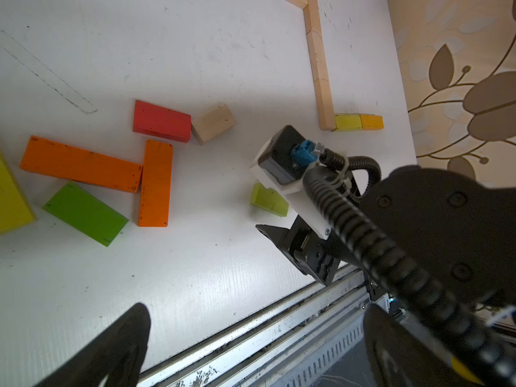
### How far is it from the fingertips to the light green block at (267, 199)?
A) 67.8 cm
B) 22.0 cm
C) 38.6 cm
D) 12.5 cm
B) 22.0 cm

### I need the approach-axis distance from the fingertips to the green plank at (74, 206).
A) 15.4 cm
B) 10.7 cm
B) 10.7 cm

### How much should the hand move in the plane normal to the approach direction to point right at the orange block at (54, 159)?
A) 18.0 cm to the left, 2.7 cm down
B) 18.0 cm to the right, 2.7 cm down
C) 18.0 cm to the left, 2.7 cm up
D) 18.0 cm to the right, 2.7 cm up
C) 18.0 cm to the left, 2.7 cm up

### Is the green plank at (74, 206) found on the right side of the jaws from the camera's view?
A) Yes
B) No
B) No

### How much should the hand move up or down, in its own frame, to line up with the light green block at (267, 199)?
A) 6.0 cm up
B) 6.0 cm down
B) 6.0 cm down

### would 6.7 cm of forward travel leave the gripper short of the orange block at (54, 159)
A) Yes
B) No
A) Yes

